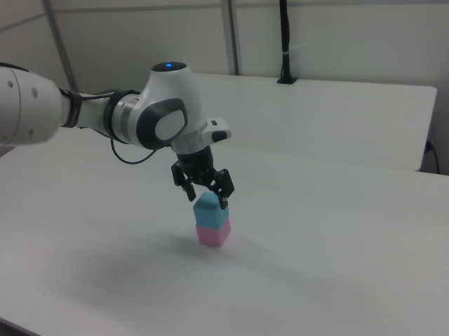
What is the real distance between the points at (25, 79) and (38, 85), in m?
0.02
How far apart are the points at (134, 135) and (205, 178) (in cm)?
22.7
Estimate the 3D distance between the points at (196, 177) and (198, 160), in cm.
6.8
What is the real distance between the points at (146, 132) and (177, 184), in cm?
26.7
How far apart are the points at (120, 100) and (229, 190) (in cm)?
30.6
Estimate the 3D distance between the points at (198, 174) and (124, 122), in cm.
23.2
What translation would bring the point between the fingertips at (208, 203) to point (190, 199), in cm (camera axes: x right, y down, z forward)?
-4.4, -0.9, 1.1
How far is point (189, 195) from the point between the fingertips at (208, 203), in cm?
4.9
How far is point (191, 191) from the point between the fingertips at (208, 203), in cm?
5.1
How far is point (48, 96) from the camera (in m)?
0.59
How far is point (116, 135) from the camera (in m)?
0.80
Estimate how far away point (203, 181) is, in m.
0.93
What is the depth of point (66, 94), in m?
0.73
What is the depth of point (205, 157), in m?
0.90
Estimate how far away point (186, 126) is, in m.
0.83
